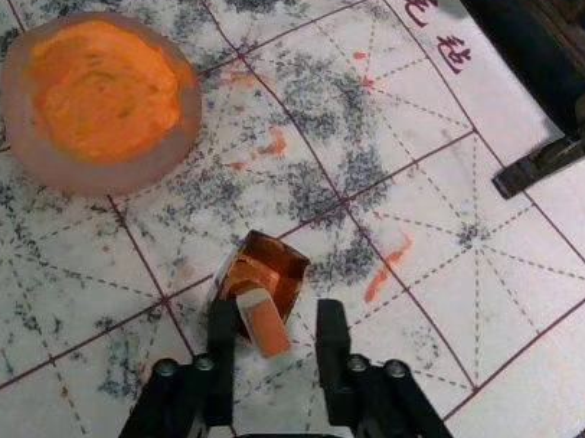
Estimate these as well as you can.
- Quick one: is the dish under 50 mm wide?
= No.
- ok so the holder and the dish, which one is further away from the camera in this shot
= dish
- Estimate the true distance between the ink at pixel (104,91) and the holder at pixel (286,264). In millimeters, please. Roughly is fine.
= 126
